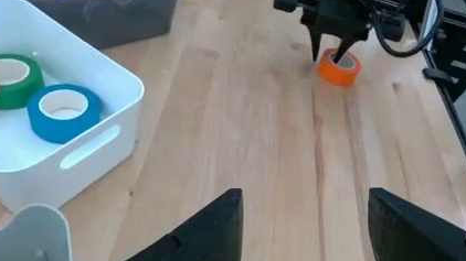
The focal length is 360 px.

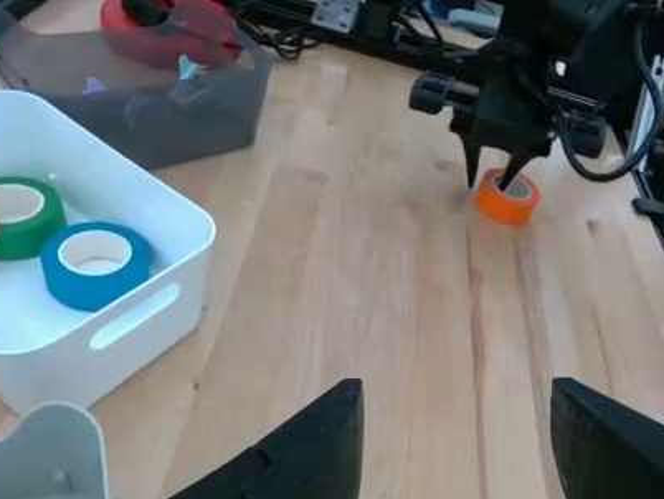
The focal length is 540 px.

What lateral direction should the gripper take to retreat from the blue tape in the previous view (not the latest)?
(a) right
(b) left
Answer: (a) right
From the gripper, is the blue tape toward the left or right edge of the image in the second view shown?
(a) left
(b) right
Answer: (a) left
